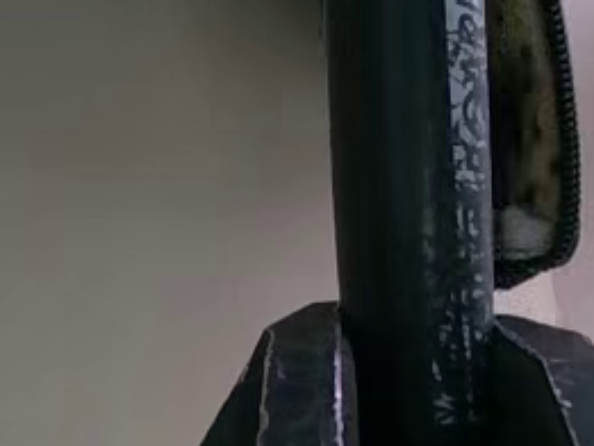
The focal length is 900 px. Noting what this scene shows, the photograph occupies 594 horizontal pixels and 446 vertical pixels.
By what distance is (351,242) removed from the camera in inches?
3.64

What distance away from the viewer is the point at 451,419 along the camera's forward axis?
0.281 feet

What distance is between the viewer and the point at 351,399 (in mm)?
78

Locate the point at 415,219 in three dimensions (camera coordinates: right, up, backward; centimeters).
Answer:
(1.2, 0.0, -8.9)

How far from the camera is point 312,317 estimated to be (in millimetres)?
93

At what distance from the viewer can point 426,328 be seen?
0.288ft

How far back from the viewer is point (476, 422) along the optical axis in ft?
0.282

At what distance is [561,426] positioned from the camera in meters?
0.071

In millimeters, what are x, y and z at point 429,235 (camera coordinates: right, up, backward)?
(13, -1, -89)

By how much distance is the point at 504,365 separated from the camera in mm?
87

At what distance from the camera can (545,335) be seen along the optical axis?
8.7 cm
